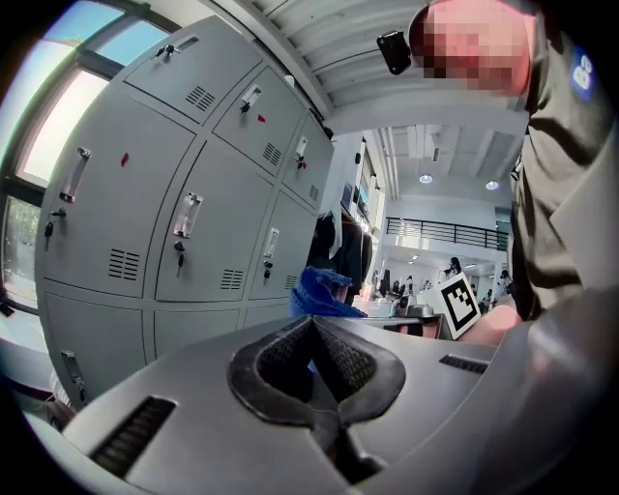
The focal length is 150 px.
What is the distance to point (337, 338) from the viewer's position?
7.8 centimetres

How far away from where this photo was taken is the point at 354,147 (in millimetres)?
2158

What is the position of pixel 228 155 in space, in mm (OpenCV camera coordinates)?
(-223, -253, 341)

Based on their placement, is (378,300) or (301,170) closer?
(301,170)

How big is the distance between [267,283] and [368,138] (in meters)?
4.672

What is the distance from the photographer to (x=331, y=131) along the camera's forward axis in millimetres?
713

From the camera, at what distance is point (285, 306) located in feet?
2.109

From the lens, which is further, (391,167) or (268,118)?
(391,167)

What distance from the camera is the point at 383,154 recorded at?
391.1 centimetres

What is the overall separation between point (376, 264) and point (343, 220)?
389.4 centimetres

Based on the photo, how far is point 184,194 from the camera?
27.2 cm

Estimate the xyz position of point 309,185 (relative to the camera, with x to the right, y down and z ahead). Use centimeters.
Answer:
(0.1, -28.2, 65.3)

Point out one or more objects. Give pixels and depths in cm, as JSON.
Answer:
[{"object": "cloth", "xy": [321, 293], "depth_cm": 16.0}]

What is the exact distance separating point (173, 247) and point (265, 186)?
33.1cm

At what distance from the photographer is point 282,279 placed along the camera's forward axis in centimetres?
60.4

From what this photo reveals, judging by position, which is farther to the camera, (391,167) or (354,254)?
(391,167)

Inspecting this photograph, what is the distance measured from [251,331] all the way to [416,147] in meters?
5.782

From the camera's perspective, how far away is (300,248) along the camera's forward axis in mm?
671
